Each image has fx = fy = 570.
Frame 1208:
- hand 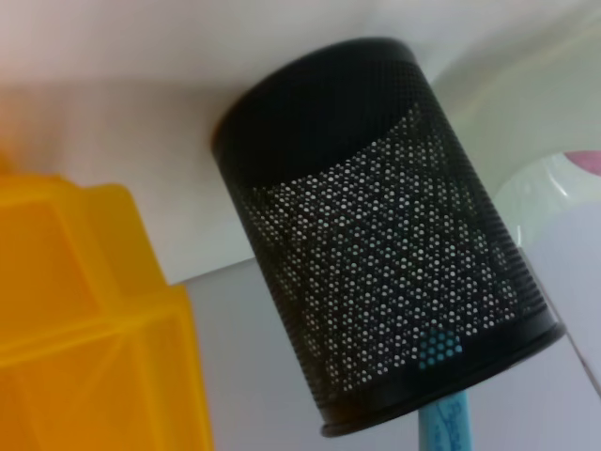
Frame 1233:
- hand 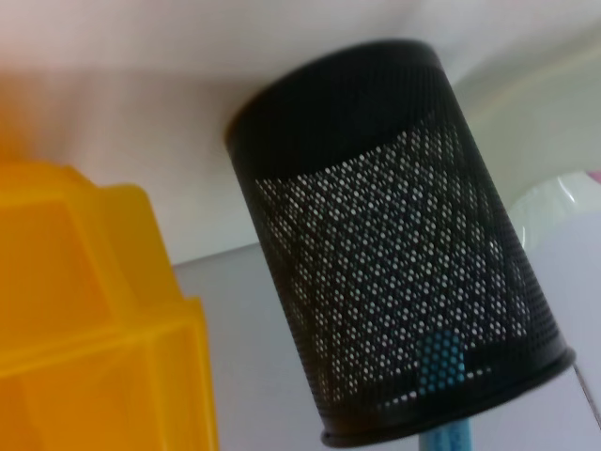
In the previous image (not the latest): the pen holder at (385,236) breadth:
74 millimetres
